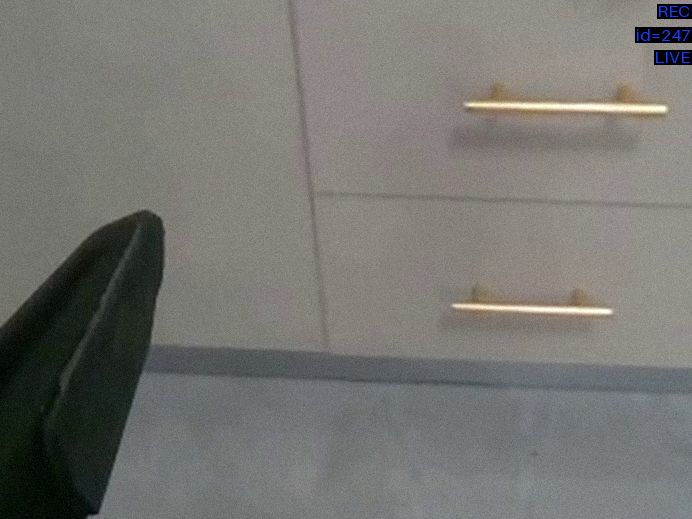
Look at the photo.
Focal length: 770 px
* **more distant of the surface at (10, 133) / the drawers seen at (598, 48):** surface at (10, 133)
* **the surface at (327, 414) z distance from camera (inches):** 32.1
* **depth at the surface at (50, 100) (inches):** 25.2
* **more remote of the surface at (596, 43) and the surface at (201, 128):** surface at (201, 128)
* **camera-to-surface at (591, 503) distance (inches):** 28.7
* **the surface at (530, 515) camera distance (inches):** 28.5
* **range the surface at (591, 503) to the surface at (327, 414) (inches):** 11.0
